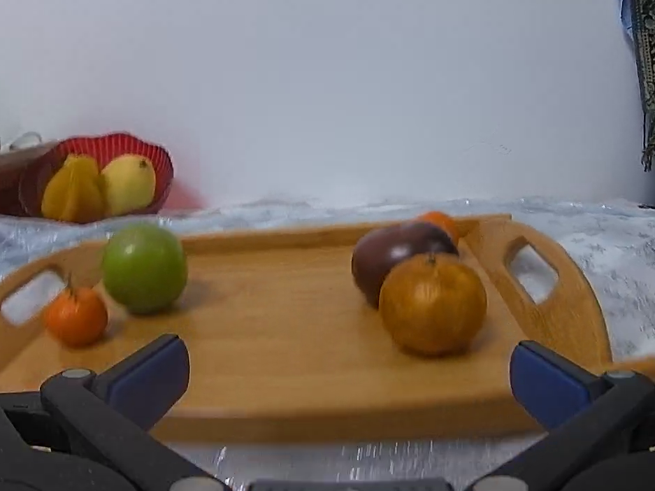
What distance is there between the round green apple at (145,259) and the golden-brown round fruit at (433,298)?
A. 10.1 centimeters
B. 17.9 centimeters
B
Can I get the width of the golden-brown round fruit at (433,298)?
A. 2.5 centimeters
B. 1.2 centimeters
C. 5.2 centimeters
C
